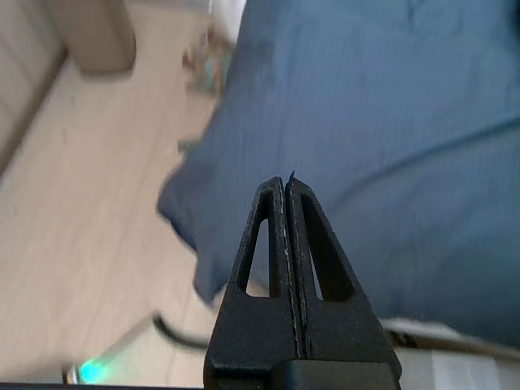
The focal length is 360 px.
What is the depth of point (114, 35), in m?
1.055
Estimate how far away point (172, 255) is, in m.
0.923
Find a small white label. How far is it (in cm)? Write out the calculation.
Position in the image: (466, 374)
Endpoints: (433, 372), (497, 372)
Apparent size = 497 - 433 = 64 px
Real size ≈ 10.2 cm
Depth = focal length · real size / apparent size = 360 · 10.2 / 64 = 57.4 cm
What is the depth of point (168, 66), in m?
1.244
